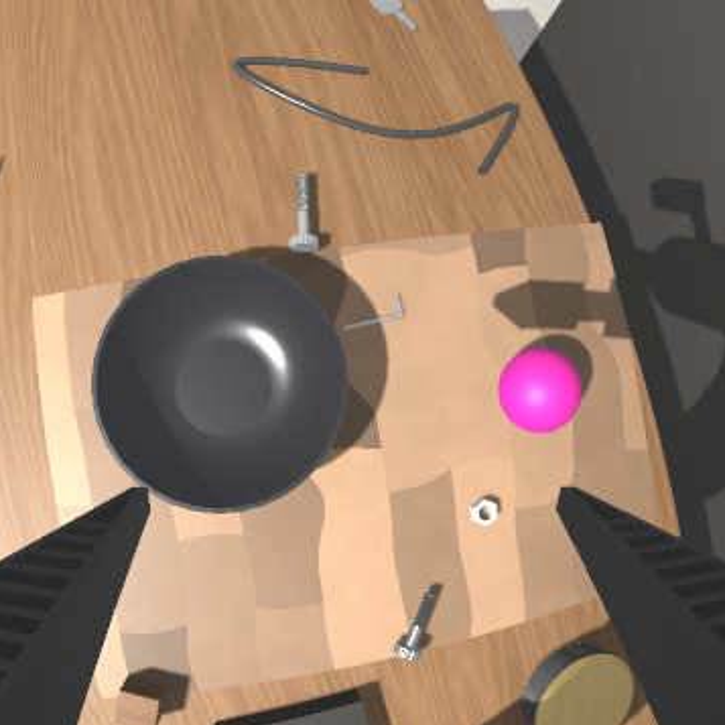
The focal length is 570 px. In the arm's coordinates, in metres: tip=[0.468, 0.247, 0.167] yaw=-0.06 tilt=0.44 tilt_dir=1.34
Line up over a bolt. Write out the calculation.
Bolt: pixel (415, 632)
Going straight down, the gripper lands at: (303, 459)
Error right in the picture ≈ 0.075 m
Error up in the picture ≈ -0.118 m
Picture right, in the arm's axes = (cos(yaw), sin(yaw)) = (cos(-0.06), sin(-0.06)) = (0.998, -0.060)
Picture up, in the arm's axes = (-sin(yaw), cos(yaw)) = (0.060, 0.998)
Move = error right × picture right + error up × picture up = 0.075 × (0.998, -0.060) + (-0.118) × (0.060, 0.998) = (0.068, -0.122) m
Goal = tip + move = (0.468, 0.247) + (0.068, -0.122) = (0.536, 0.125) m
Distance to move = √(0.068² + (-0.122)²) = 0.140 m
Lined up before the move (within 0.02 m)? 0.140 ≥ 0.02, so no
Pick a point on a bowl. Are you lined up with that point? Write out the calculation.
Bowl: pixel (220, 384)
Going straight down, the gripper lands at: (303, 459)
Error right in the picture ≈ -0.053 m
Error up in the picture ≈ 0.045 m
Picture right, in the arm's axes = (cos(yaw), sin(yaw)) = (cos(-0.06), sin(-0.06)) = (0.998, -0.060)
Picture up, in the arm's axes = (-sin(yaw), cos(yaw)) = (0.060, 0.998)
Move = error right × picture right + error up × picture up = -0.053 × (0.998, -0.060) + 0.045 × (0.060, 0.998) = (-0.050, 0.048) m
Goal = tip + move = (0.468, 0.247) + (-0.050, 0.048) = (0.418, 0.295) m
Distance to move = √((-0.050)² + 0.048²) = 0.069 m
Lined up (within 0.02 m)? 0.069 ≥ 0.02, so no
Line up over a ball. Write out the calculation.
Ball: pixel (539, 390)
Going straight down, the gripper lands at: (303, 459)
Error right in the picture ≈ 0.141 m
Error up in the picture ≈ 0.041 m
Picture right, in the arm's axes = (cos(yaw), sin(yaw)) = (cos(-0.06), sin(-0.06)) = (0.998, -0.060)
Picture up, in the arm's axes = (-sin(yaw), cos(yaw)) = (0.060, 0.998)
Move = error right × picture right + error up × picture up = 0.141 × (0.998, -0.060) + 0.041 × (0.060, 0.998) = (0.143, 0.032) m
Goal = tip + move = (0.468, 0.247) + (0.143, 0.032) = (0.611, 0.279) m
Distance to move = √(0.143² + 0.032²) = 0.147 m
Lined up before the move (within 0.02 m)? 0.147 ≥ 0.02, so no
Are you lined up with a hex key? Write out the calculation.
Hex key: pixel (380, 317)
Going straight down, the gripper lands at: (303, 459)
Error right in the picture ≈ 0.052 m
Error up in the picture ≈ 0.092 m
Picture right, in the arm's axes = (cos(yaw), sin(yaw)) = (cos(-0.06), sin(-0.06)) = (0.998, -0.060)
Picture up, in the arm's axes = (-sin(yaw), cos(yaw)) = (0.060, 0.998)
Move = error right × picture right + error up × picture up = 0.052 × (0.998, -0.060) + 0.092 × (0.060, 0.998) = (0.057, 0.089) m
Goal = tip + move = (0.468, 0.247) + (0.057, 0.089) = (0.525, 0.336) m
Distance to move = √(0.057² + 0.089²) = 0.106 m
Lined up (within 0.02 m)? 0.106 ≥ 0.02, so no
